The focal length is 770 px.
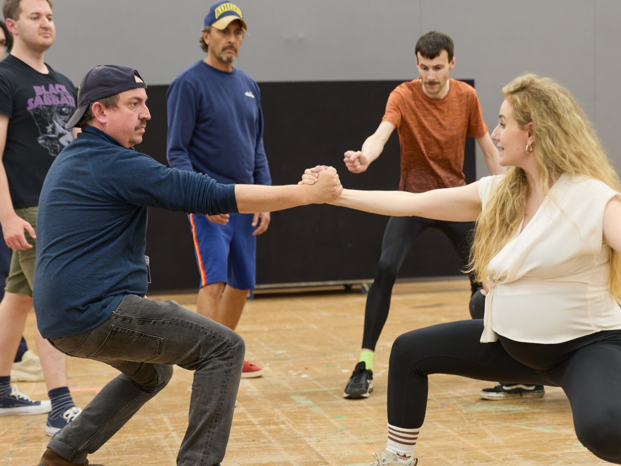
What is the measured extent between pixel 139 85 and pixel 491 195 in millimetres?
1211

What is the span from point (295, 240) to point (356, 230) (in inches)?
22.2

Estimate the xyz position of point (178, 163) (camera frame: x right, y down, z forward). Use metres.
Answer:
(-0.66, -0.35, 3.87)

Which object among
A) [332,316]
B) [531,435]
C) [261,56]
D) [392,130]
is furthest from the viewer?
[261,56]

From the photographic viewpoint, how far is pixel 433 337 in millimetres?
2457

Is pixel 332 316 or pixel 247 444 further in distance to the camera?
pixel 332 316

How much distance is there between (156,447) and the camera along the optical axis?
312cm

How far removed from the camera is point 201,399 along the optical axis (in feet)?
8.12

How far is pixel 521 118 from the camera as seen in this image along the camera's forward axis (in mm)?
2375

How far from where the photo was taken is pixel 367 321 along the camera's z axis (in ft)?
13.0

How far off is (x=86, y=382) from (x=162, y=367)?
5.58 ft

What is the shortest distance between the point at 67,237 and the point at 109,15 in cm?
515

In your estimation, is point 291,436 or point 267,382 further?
point 267,382

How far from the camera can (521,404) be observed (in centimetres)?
359

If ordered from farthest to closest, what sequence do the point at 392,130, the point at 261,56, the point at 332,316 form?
the point at 261,56 > the point at 332,316 > the point at 392,130

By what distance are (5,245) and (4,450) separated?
1.49m

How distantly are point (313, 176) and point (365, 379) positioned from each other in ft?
4.95

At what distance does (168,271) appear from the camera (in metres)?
6.91

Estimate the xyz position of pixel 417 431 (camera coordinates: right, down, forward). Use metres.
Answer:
(0.34, 0.64, 2.47)

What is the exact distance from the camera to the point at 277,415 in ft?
11.6

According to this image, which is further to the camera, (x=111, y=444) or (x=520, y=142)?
(x=111, y=444)

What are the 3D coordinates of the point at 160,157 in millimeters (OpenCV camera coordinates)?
(-1298, -653, 6731)

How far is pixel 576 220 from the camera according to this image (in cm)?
224
